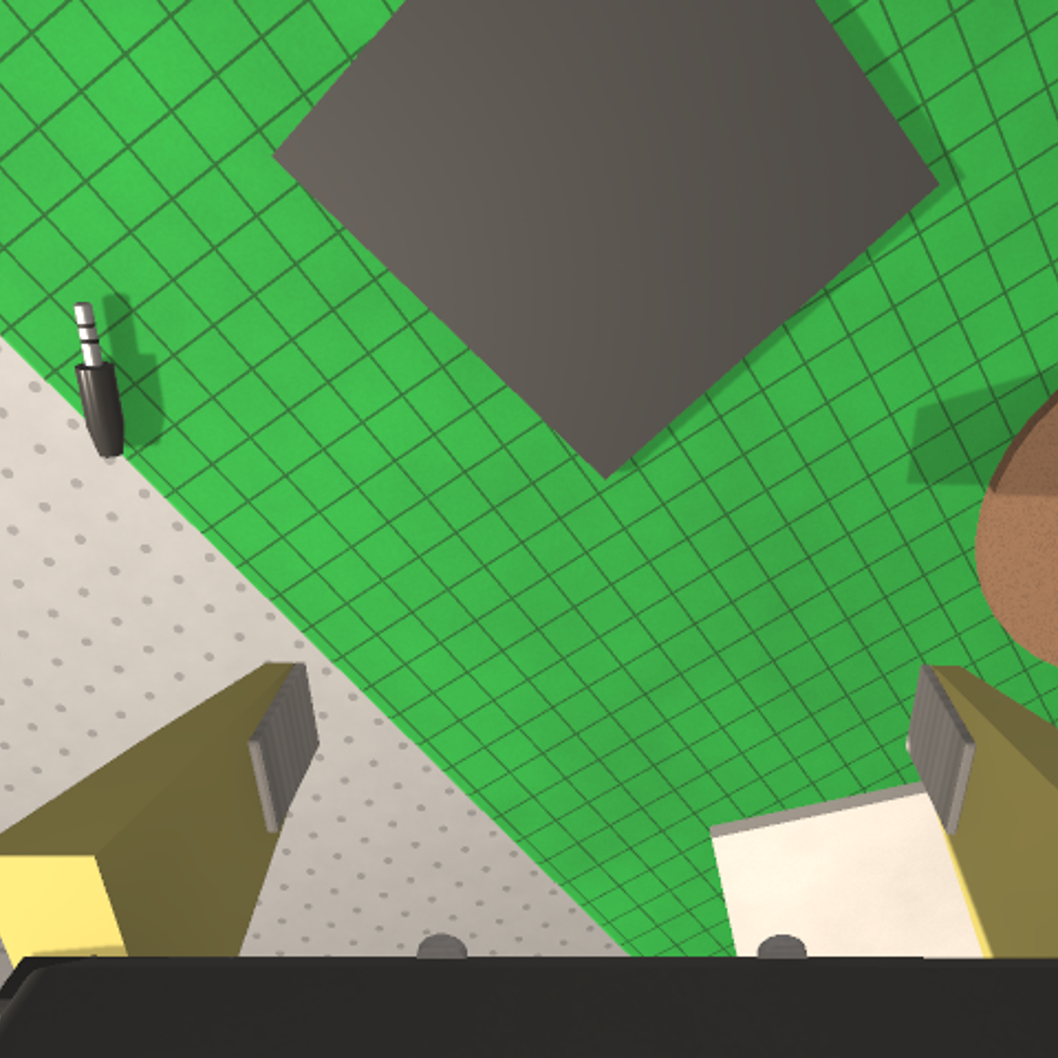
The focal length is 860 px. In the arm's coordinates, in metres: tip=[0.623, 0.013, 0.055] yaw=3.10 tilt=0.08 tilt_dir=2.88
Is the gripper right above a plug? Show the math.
Plug: at (98, 389)
Going straight down, the gripper lands at: (590, 501)
Offset right in the picture ≈ -0.110 m
Offset up in the picture ≈ 0.034 m
Picture right, in the arm's axes = (cos(yaw), sin(yaw)) = (cos(3.10), sin(3.10)) = (-0.999, 0.042)
Picture up, in the arm's axes = (-sin(yaw), cos(yaw)) = (-0.042, -0.999)
Move = offset right × picture right + offset up × picture up = -0.110 × (-0.999, 0.042) + 0.034 × (-0.042, -0.999) = (0.108, -0.039) m
New position = tip + move = (0.623, 0.013) + (0.108, -0.039) = (0.731, -0.026) m
Length of the move = √(0.108² + (-0.039)²) = 0.115 m
Lined up (within 0.02 m)? 0.115 ≥ 0.02, so no
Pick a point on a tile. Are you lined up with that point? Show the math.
Tile: at (609, 188)
Going straight down, the gripper lands at: (590, 501)
Offset right in the picture ≈ 0.005 m
Offset up in the picture ≈ 0.076 m
Picture right, in the arm's axes = (cos(yaw), sin(yaw)) = (cos(3.10), sin(3.10)) = (-0.999, 0.042)
Picture up, in the arm's axes = (-sin(yaw), cos(yaw)) = (-0.042, -0.999)
Move = offset right × picture right + offset up × picture up = 0.005 × (-0.999, 0.042) + 0.076 × (-0.042, -0.999) = (-0.008, -0.076) m
New position = tip + move = (0.623, 0.013) + (-0.008, -0.076) = (0.615, -0.063) m
Length of the move = √((-0.008)² + (-0.076)²) = 0.076 m
Lined up (within 0.02 m)? 0.076 ≥ 0.02, so no
